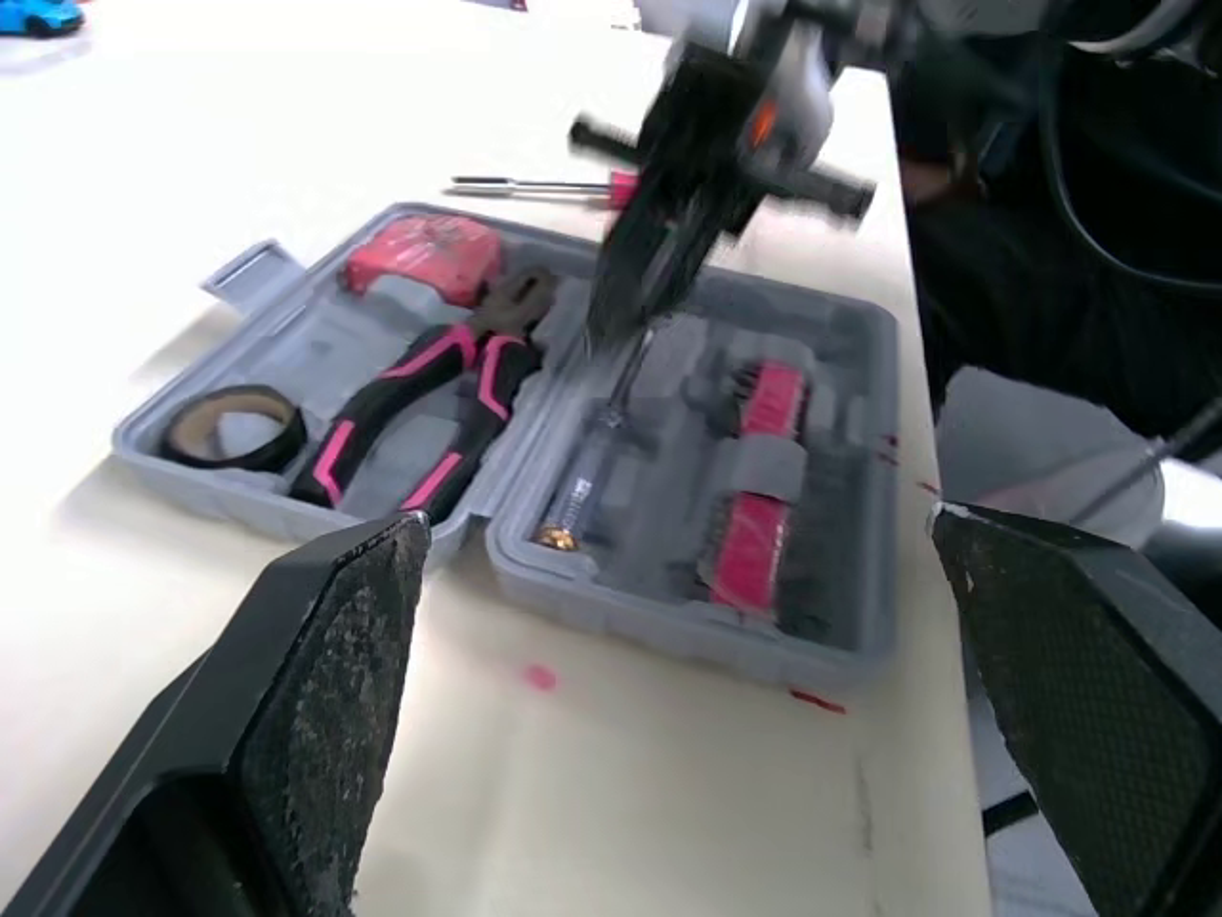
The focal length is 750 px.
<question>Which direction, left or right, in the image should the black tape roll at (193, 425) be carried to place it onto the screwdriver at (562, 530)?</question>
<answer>right</answer>
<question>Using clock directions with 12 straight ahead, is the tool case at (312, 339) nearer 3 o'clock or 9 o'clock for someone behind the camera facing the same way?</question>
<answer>9 o'clock</answer>
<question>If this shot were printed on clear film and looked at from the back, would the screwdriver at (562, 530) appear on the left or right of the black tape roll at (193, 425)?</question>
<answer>left</answer>
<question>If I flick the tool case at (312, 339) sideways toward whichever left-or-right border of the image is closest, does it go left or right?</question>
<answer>left</answer>
